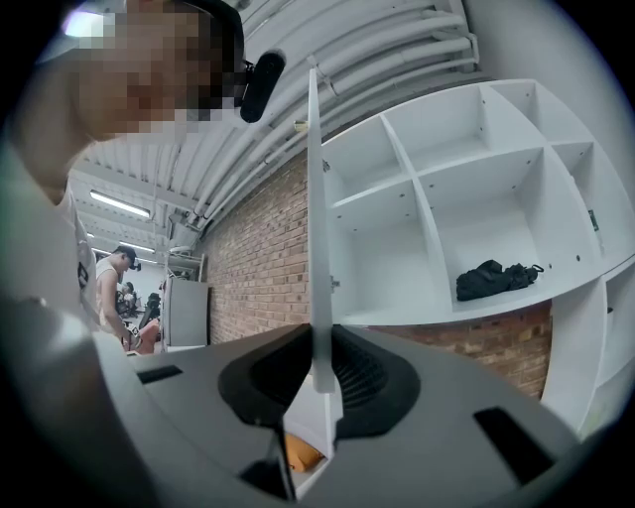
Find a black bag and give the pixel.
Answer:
(493, 278)

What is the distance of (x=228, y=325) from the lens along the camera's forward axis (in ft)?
4.325

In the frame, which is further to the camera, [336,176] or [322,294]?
[336,176]

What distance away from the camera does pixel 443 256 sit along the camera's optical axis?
0.244m

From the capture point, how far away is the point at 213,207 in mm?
1783

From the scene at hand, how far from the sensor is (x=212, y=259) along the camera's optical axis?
201.5cm

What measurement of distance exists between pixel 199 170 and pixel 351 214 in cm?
230.7

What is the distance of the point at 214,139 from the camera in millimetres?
1243

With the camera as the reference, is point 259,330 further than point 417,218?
Yes

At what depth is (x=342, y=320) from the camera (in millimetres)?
329

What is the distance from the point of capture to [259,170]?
1328 mm

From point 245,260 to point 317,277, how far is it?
1403 millimetres

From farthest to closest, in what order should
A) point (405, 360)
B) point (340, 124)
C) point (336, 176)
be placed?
point (340, 124), point (336, 176), point (405, 360)

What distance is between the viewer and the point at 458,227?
0.398 m

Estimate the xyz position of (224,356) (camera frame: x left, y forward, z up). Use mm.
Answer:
(45, 54, -50)

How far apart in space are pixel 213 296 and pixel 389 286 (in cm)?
211.6

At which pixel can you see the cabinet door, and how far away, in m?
(314, 199), 0.127 m

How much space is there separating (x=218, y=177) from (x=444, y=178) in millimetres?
1828

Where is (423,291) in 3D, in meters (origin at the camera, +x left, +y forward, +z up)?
(-0.334, 0.429, -0.134)
